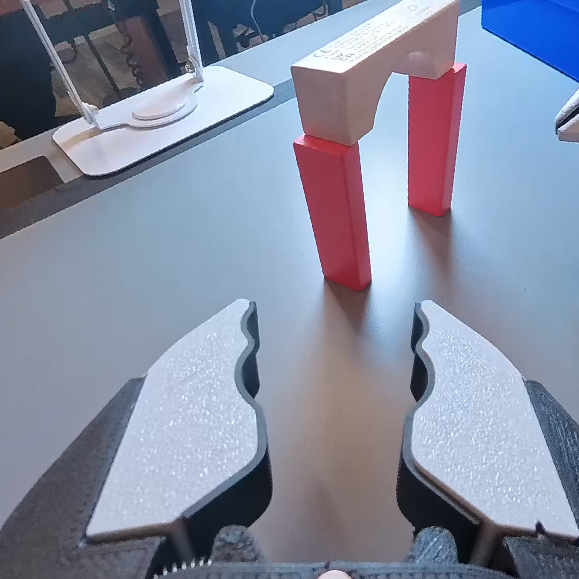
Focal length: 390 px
Prompt: Is it the case that pixel column 246, row 552 is closer to the camera than pixel column 221, row 70? Write 1 for yes and 0 for no.
Response: 1

Prompt: From this vantage point, how far off is pixel column 93, row 102? I need it in centimetres. Number only.
Response: 289.3

Prompt: How far does the camera sit from pixel column 228, row 327? I need it in centimetres. Number only.
Response: 11.2

Prompt: Say the depth of pixel column 8, row 347. I need it in centimetres. Number only.
Response: 27.7

Prompt: How far are pixel column 228, row 327 and pixel column 319, row 497 from each other? I need it in centimetres. Number only.
Response: 10.0

Prompt: camera to pixel column 319, row 497 distance pls
I need it in centimetres. Number only.
Response: 16.2

Prompt: What's the distance from my viewpoint to pixel column 139, row 412? I need it in centimetres. Number only.
Response: 8.4

